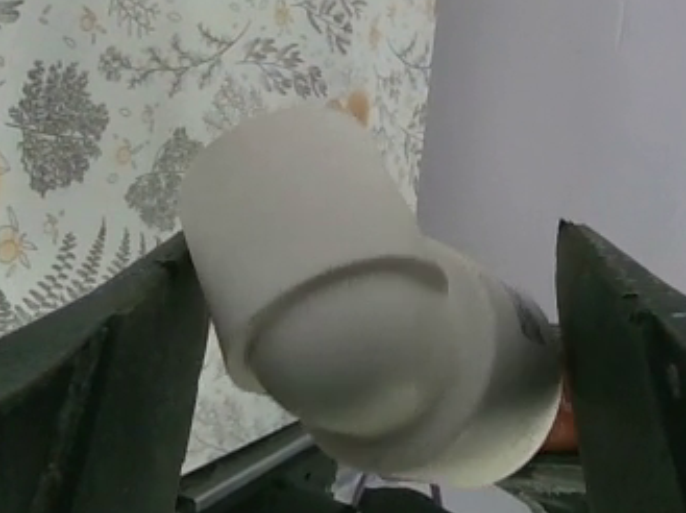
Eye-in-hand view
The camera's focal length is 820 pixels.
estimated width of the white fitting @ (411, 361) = 3 cm
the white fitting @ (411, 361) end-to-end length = 7 cm
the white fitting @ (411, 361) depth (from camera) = 11 cm
